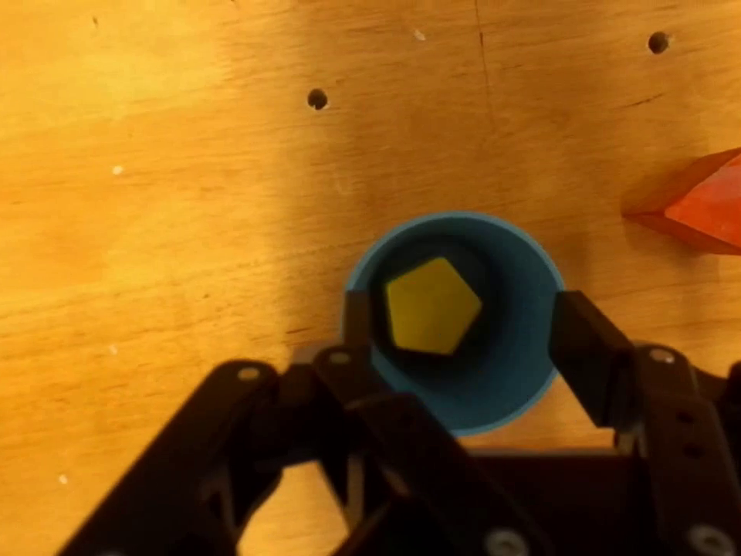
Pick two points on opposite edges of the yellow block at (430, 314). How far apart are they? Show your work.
Actual size ≈ 3.9 cm
Endpoints: (398, 276), (456, 345)
Size in pixels = sqrt((456 - 398)^2 + (345 - 276)^2) = 90 px
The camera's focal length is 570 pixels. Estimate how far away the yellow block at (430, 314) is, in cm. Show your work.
Distance from the camera = focal length * actual size / size in pixels = 570 * 3.9 / 90 = 24.7 cm
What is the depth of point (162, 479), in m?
0.086
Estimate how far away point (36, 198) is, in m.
0.292
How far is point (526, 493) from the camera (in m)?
0.086
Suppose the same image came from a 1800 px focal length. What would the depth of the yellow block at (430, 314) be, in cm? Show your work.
Distance from the camera = focal length * actual size / size in pixels = 1800 * 3.9 / 90 = 78.0 cm
